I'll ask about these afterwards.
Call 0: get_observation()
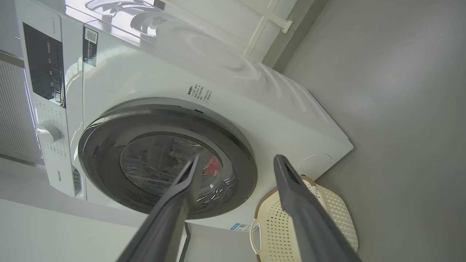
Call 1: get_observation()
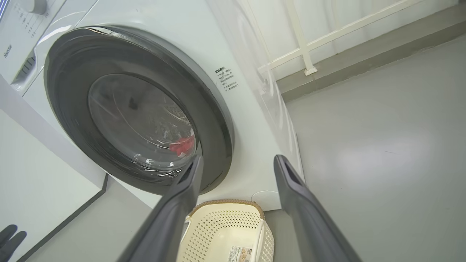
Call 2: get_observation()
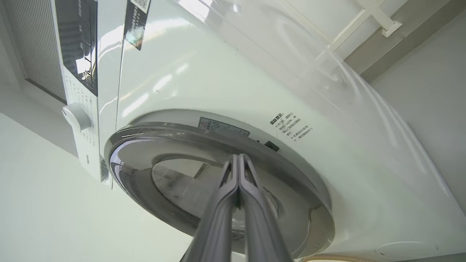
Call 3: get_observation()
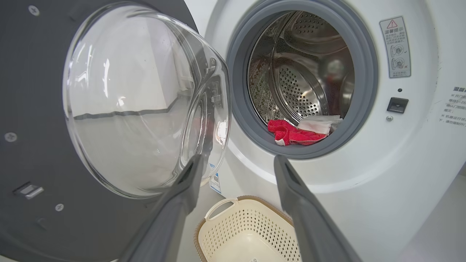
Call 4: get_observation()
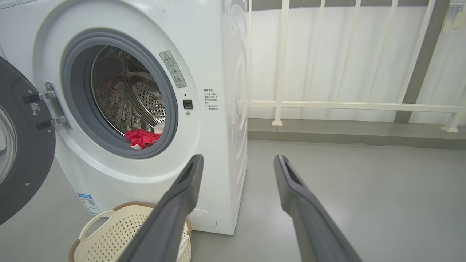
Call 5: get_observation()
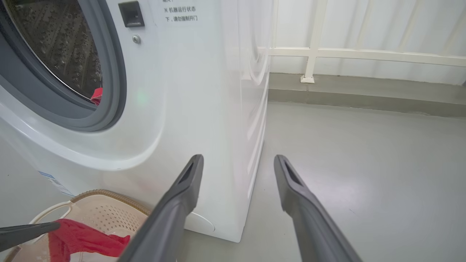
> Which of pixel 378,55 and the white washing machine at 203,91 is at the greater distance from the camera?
pixel 378,55
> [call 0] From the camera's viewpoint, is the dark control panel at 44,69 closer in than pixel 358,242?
yes
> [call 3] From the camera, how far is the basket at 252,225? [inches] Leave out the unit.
21.7
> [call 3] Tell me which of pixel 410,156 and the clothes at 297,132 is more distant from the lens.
clothes at 297,132
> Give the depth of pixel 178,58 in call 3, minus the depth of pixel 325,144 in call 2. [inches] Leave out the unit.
3.4
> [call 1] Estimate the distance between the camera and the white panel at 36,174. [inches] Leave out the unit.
47.5
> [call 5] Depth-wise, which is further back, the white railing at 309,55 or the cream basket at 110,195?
white railing
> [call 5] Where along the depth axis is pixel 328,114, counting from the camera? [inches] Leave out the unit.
32.0
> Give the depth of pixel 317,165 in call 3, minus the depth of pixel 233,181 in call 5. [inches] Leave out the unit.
5.2
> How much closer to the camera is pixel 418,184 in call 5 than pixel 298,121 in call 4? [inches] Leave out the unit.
30.6
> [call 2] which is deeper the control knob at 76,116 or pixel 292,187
control knob at 76,116
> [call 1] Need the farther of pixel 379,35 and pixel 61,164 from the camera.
pixel 61,164
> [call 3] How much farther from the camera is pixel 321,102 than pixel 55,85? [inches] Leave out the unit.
20.5
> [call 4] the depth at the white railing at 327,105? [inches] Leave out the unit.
45.2
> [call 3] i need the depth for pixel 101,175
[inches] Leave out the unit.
7.6
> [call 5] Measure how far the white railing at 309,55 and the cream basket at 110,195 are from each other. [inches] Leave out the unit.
37.3
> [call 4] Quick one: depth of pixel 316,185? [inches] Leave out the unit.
31.3
